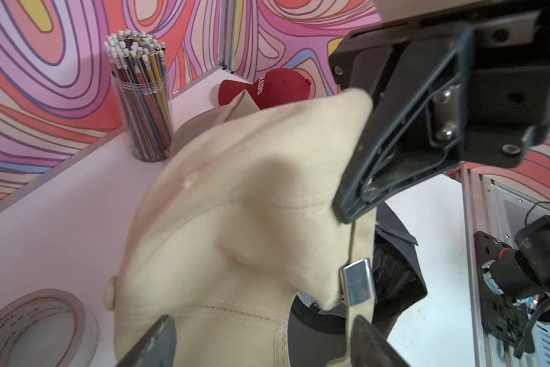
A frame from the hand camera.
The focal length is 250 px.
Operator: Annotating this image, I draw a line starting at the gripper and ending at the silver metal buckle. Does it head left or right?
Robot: right
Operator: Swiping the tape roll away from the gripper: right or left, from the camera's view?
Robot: left
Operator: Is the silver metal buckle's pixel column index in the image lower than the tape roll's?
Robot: no
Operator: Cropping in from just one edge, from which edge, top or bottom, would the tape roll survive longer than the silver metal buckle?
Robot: top
